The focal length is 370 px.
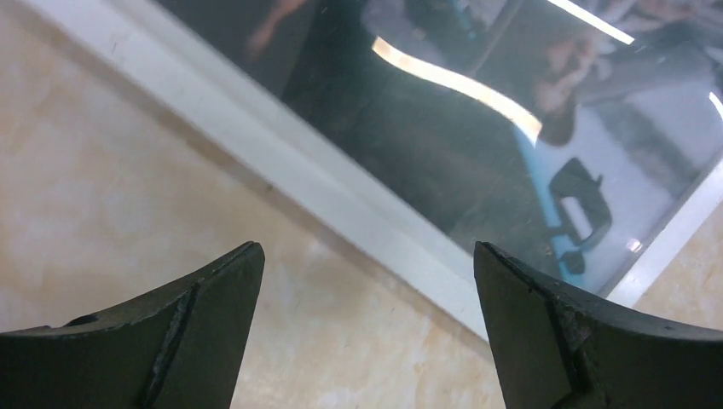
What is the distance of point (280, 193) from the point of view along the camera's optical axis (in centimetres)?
20.1

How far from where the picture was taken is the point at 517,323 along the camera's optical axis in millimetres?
106

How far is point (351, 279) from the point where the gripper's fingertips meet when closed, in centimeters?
6.8

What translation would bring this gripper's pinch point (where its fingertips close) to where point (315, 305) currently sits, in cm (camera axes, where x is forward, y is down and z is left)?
(5.7, 3.7, 2.9)

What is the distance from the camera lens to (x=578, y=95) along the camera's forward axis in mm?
254

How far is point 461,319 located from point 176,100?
0.206 metres

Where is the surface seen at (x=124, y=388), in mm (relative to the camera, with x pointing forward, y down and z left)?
(66, 34, 44)

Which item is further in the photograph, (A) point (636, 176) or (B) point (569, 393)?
(A) point (636, 176)

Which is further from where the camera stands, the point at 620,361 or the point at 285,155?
the point at 285,155

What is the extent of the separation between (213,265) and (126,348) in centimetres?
4.9

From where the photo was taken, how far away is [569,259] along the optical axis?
254mm

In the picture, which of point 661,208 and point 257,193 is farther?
point 661,208

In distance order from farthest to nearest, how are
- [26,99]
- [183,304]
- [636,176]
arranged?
[636,176], [26,99], [183,304]

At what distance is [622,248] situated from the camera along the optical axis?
0.880ft

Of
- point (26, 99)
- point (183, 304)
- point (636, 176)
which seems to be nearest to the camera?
point (183, 304)

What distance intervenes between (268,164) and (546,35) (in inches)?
7.98

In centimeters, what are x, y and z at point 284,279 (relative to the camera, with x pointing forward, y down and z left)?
(20.2, 4.1, 4.6)

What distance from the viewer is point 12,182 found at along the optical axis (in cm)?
16.8

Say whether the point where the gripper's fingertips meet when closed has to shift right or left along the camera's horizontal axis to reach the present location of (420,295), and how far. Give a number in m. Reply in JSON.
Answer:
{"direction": "right", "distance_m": 0.032}

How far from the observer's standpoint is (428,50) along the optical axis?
0.224 meters

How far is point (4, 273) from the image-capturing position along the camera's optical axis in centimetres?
16.7

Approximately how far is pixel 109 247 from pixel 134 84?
0.266 ft

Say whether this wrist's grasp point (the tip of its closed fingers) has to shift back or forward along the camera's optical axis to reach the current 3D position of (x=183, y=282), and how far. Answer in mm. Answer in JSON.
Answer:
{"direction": "back", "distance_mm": 50}

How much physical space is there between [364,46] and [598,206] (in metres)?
0.197

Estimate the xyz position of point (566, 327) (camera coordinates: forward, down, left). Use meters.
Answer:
(0.079, 0.027, -0.043)

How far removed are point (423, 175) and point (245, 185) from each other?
0.336 ft

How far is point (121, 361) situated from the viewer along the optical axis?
65 mm
